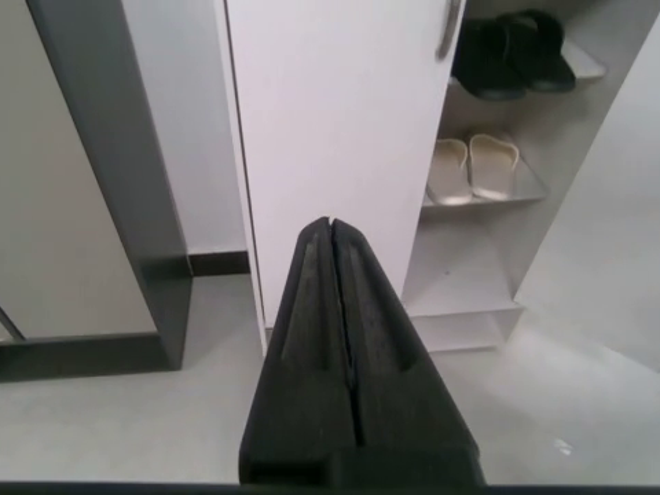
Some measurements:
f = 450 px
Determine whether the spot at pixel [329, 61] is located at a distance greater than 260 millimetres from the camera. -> Yes.
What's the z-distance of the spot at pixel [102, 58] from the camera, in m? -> The camera is 0.575 metres from the spot at pixel [102, 58].
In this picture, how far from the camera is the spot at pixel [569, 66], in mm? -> Roughly 604 millimetres.
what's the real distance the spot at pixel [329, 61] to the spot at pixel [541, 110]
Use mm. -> Around 449 millimetres.
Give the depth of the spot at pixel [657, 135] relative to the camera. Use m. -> Approximately 0.604 metres.
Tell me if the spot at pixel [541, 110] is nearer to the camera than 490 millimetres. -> No.
